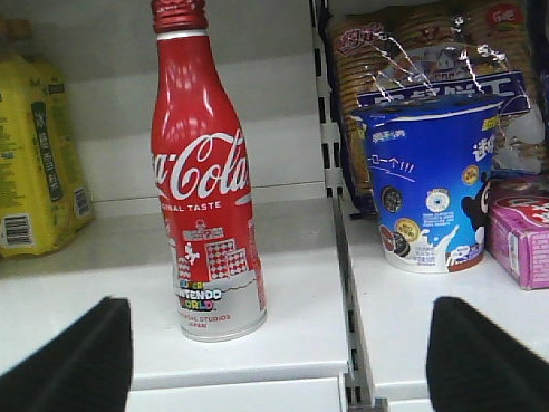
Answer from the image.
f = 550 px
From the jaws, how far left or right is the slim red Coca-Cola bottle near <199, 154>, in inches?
left: 1.6
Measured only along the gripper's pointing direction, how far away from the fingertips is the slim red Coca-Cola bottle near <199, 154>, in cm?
17.1
